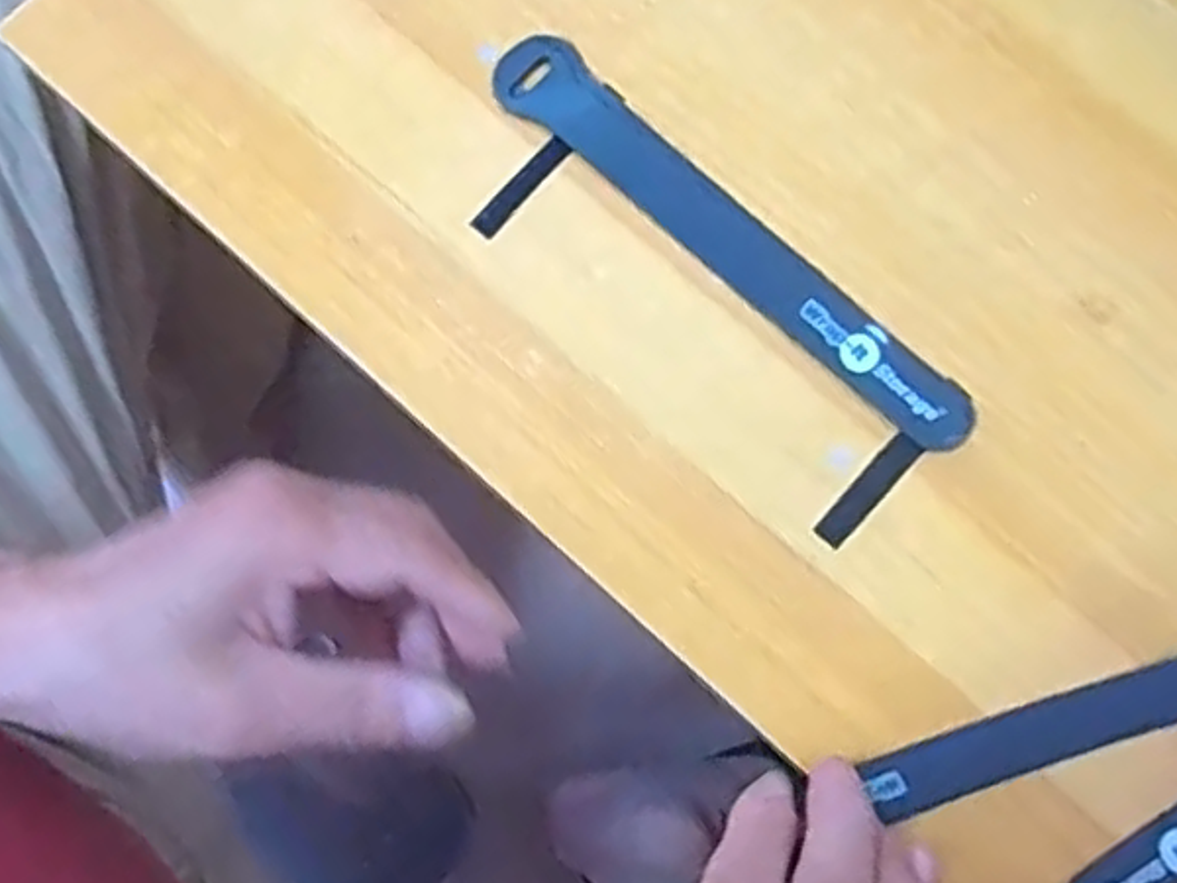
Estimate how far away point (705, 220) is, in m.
0.38
